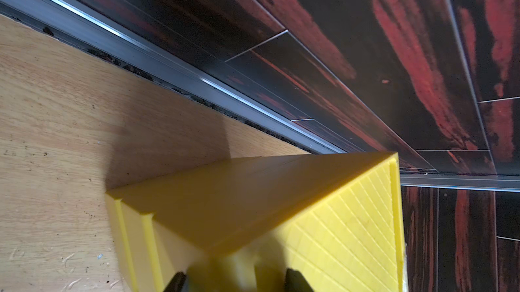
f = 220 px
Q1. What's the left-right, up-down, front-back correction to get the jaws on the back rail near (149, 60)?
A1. Left: 113 mm / up: 63 mm / forward: 258 mm

